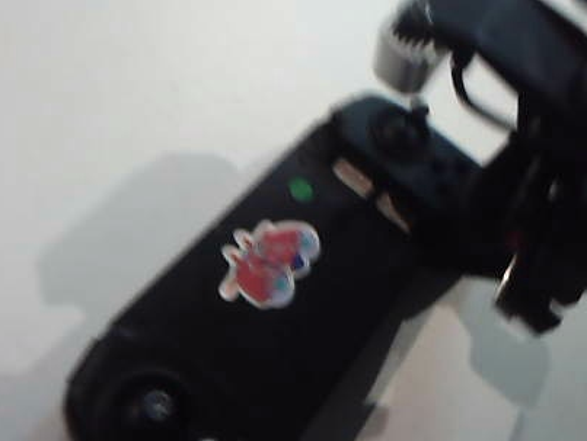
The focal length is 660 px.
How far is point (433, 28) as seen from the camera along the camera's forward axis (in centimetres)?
23.8

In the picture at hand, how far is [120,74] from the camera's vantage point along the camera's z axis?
0.325 meters

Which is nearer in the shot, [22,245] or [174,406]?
[174,406]

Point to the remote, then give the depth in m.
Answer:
(273, 294), 0.271 m

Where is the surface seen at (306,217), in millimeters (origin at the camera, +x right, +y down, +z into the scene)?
(6, -1, 293)

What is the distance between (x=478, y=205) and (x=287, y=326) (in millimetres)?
103

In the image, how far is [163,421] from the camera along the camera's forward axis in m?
0.225

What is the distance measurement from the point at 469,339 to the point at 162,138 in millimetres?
179

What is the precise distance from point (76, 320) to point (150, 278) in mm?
35

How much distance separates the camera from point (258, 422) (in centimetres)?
24.0

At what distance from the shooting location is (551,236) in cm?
25.0

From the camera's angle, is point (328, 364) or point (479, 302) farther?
point (479, 302)

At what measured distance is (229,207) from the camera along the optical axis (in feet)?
1.032

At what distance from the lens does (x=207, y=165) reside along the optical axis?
0.320 m

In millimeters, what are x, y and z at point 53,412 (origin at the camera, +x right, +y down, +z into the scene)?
(-92, 73, 254)

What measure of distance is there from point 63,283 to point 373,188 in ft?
0.471

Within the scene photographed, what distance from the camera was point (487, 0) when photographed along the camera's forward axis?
249 mm

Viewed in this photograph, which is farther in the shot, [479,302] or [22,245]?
[479,302]
